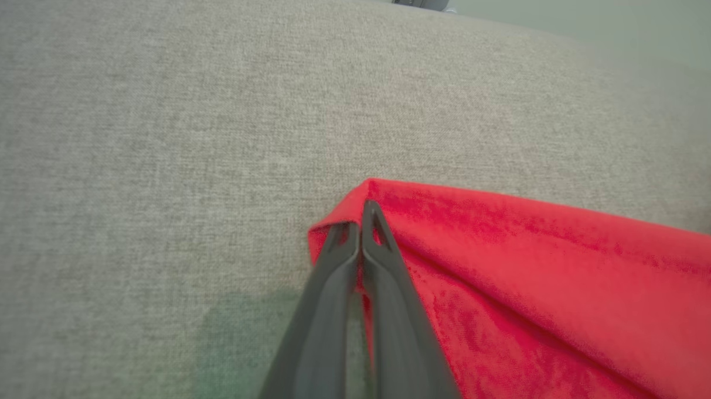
**Question:** Range to the spot at column 179, row 71? Answer in m. No need to be exact. Digits only.
**Answer:** 0.12

**Question:** Range to the spot at column 507, row 289? Answer in m. No need to be exact. Digits only.
**Answer:** 0.11

**Question:** Range to the spot at column 210, row 152? Answer in m. No need to be exact. Digits only.
**Answer:** 0.11

**Question:** Range to the spot at column 630, row 207? Answer in m. No need to be exact. Digits only.
**Answer:** 0.15

**Question:** Range to the spot at column 591, row 87? Answer in m. No need to be exact. Digits only.
**Answer:** 0.19

